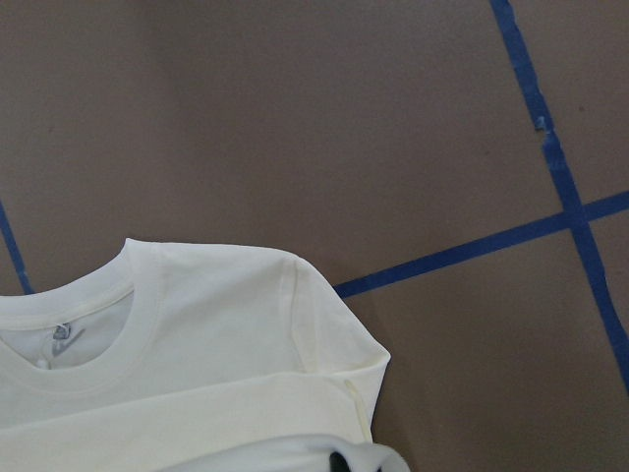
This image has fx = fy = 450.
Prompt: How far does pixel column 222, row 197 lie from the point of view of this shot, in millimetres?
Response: 320

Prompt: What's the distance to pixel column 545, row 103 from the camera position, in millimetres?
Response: 263

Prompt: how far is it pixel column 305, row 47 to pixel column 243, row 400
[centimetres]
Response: 24.6

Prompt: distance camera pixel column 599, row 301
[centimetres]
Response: 26.4

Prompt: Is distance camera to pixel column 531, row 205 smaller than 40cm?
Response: Yes.

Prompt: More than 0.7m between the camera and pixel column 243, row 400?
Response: No.

